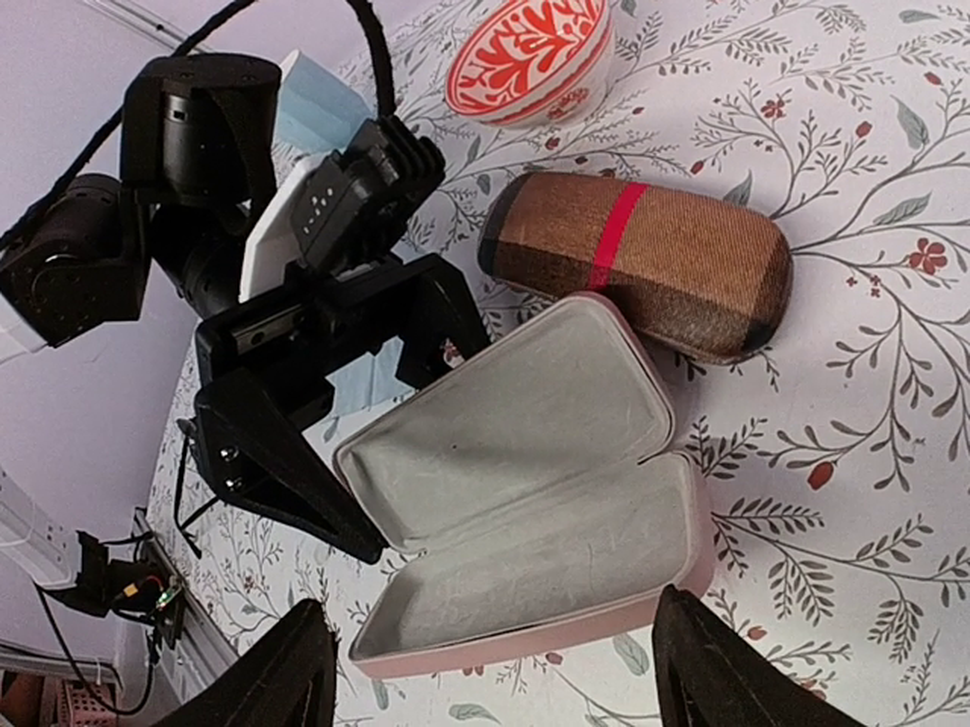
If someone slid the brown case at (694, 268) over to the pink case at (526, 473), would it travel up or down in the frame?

down

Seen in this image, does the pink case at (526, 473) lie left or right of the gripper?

right

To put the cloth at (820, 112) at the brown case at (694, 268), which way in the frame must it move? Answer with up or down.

down

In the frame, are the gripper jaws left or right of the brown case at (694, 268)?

left

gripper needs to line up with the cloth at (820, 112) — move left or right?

right

